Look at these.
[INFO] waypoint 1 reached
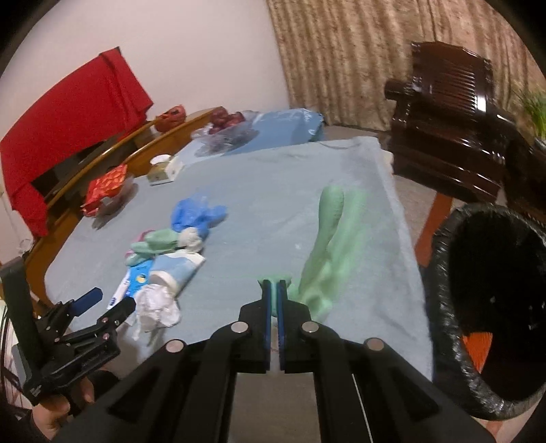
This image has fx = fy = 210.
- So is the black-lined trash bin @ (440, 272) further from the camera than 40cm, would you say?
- no
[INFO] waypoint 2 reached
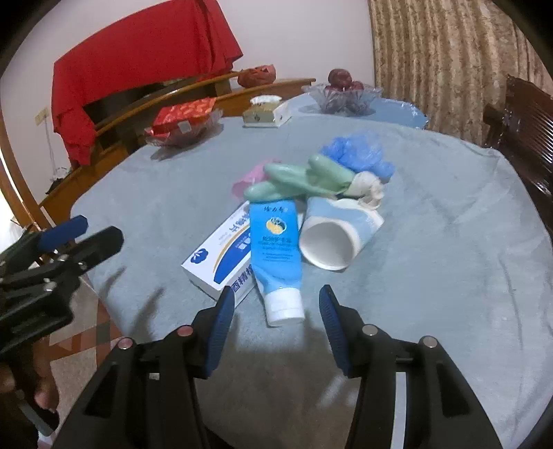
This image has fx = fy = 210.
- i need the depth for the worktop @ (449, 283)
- 14.4cm
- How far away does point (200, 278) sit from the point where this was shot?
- 16.3cm
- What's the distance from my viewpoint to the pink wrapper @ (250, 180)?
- 22.6cm
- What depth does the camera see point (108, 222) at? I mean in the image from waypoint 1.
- 57.6cm
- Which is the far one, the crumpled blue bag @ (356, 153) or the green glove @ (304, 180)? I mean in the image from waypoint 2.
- the crumpled blue bag
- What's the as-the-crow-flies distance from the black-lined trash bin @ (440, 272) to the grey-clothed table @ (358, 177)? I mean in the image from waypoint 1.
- 24.0cm
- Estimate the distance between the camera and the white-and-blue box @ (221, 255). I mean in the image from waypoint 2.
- 17.7cm
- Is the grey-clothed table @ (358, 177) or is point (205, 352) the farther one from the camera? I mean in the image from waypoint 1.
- the grey-clothed table @ (358, 177)
